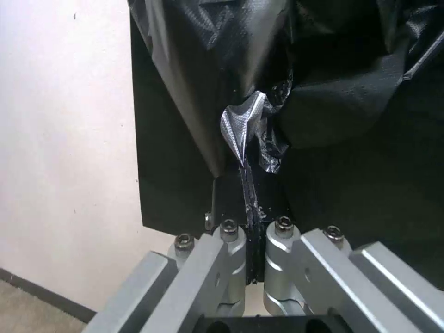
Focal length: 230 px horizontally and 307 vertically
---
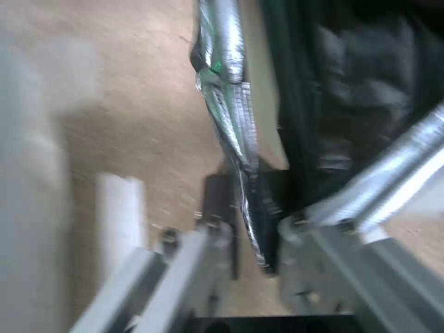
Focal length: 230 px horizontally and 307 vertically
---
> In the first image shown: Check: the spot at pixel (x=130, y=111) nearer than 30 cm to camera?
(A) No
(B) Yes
A
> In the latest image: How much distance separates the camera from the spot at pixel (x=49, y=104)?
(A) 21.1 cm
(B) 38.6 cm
B
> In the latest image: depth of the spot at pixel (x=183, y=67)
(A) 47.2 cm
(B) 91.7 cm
A
